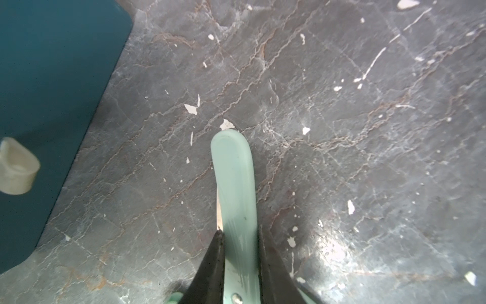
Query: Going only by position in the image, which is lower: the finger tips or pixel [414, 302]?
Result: Pixel [414, 302].
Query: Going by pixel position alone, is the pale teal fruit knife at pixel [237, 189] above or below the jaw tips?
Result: Above.
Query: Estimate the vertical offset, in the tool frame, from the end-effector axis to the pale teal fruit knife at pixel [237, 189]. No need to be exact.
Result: Up by 3 centimeters.
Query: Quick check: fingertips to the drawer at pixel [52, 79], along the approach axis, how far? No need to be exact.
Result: About 3 centimeters.
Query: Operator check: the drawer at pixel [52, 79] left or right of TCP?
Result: Left.
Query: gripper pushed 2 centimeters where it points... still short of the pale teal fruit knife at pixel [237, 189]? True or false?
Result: False.
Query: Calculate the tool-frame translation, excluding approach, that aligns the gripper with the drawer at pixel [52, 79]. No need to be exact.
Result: Left by 10 centimeters, up by 8 centimeters.
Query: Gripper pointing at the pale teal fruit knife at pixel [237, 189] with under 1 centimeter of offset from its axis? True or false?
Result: False.
